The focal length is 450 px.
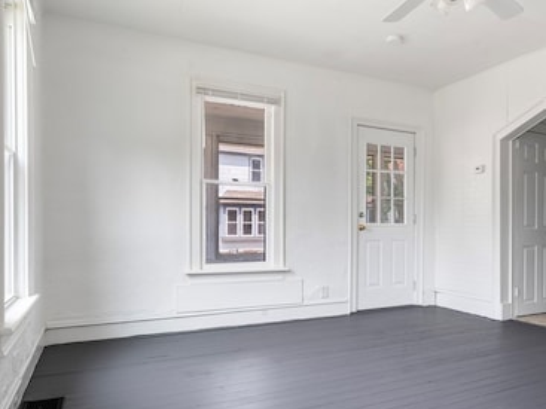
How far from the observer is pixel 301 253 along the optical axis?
504 cm

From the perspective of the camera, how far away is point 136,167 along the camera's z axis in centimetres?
449

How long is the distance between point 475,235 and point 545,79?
1.84 metres

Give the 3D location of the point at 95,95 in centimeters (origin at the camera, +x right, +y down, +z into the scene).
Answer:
(-157, -96, 443)

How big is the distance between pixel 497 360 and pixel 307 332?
1.83 m

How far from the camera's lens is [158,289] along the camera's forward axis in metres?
4.47

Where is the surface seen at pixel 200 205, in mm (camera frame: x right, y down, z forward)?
(-705, 30, 4647)

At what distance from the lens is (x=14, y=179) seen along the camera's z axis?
3.04m

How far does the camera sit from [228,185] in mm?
4861

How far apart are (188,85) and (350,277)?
2.74 meters

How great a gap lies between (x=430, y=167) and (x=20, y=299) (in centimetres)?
475

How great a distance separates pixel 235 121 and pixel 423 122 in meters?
2.52

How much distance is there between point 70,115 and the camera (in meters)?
4.34

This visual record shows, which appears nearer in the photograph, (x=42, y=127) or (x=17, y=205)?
(x=17, y=205)

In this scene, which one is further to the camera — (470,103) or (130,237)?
(470,103)

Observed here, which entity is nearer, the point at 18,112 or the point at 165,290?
the point at 18,112

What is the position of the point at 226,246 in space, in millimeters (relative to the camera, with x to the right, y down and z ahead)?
(-467, 455, 4843)

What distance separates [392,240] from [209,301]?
95.5 inches

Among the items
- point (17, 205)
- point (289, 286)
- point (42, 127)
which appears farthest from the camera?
point (289, 286)

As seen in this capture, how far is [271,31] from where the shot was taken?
14.5ft

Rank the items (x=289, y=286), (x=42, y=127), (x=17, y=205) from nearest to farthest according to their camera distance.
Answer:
1. (x=17, y=205)
2. (x=42, y=127)
3. (x=289, y=286)

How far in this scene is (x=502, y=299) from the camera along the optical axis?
4.69 meters

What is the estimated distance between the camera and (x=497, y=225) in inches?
188
